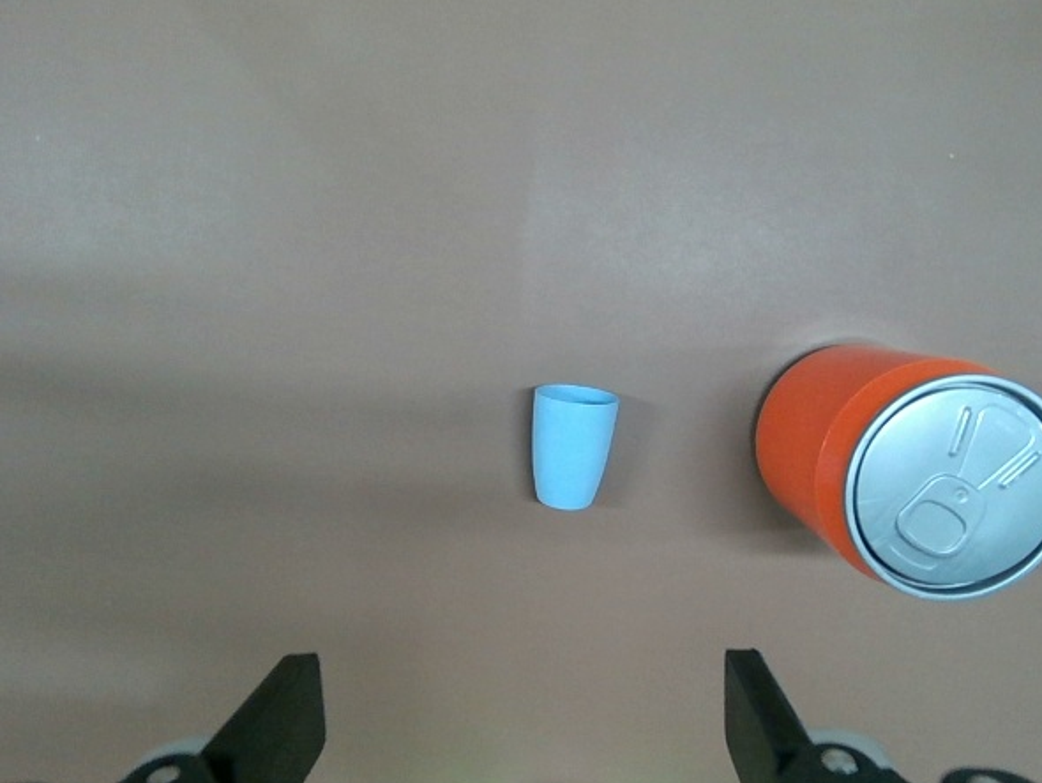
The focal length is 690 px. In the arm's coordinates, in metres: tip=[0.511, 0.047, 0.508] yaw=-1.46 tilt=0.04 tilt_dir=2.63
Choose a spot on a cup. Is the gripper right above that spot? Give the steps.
Cup: pixel (574, 418)
Where the gripper would land: (563, 407)
Error right in the picture ≈ 0.010 m
Error up in the picture ≈ -0.009 m
Picture right, in the arm's axes = (cos(yaw), sin(yaw)) = (cos(-1.46), sin(-1.46)) = (0.111, -0.994)
Picture up, in the arm's axes = (-sin(yaw), cos(yaw)) = (0.994, 0.111)
Move = error right * picture right + error up * picture up = 0.010 * (0.111, -0.994) + (-0.009) * (0.994, 0.111) = (-0.008, -0.011) m
New position = tip + move = (0.511, 0.047) + (-0.008, -0.011) = (0.503, 0.036) m
Length of the move = sqrt((-0.008)^2 + (-0.011)^2) = 0.014 m
Lined up (within 0.02 m)? 0.014 < 0.02, so yes
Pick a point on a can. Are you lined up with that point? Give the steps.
Can: pixel (928, 463)
Where the gripper would land: (563, 407)
Error right in the picture ≈ 0.258 m
Error up in the picture ≈ -0.024 m
Picture right, in the arm's axes = (cos(yaw), sin(yaw)) = (cos(-1.46), sin(-1.46)) = (0.111, -0.994)
Picture up, in the arm's axes = (-sin(yaw), cos(yaw)) = (0.994, 0.111)
Move = error right * picture right + error up * picture up = 0.258 * (0.111, -0.994) + (-0.024) * (0.994, 0.111) = (0.005, -0.259) m
New position = tip + move = (0.511, 0.047) + (0.005, -0.259) = (0.516, -0.212) m
Length of the move = sqrt(0.005^2 + (-0.259)^2) = 0.259 m
Lined up (within 0.02 m)? 0.259 >= 0.02, so no
